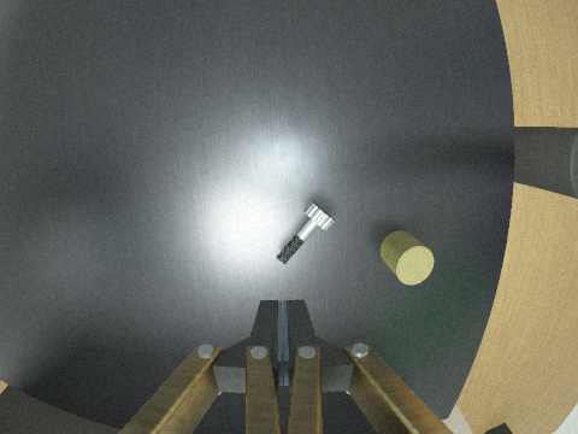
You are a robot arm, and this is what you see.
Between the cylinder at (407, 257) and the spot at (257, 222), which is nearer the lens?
The cylinder at (407, 257)
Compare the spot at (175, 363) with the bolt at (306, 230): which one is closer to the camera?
The bolt at (306, 230)
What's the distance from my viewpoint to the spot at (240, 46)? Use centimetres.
18.7cm
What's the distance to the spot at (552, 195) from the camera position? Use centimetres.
107.1cm
